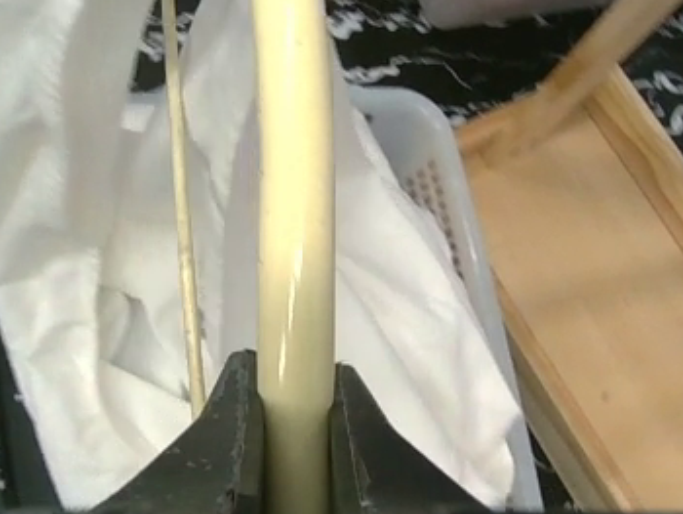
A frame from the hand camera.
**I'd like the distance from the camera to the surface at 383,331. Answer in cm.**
about 38.6 centimetres

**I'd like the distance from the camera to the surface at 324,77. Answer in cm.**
about 12.3 centimetres

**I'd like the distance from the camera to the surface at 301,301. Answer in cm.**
about 11.4 centimetres

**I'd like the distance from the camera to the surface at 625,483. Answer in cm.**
about 55.1 centimetres

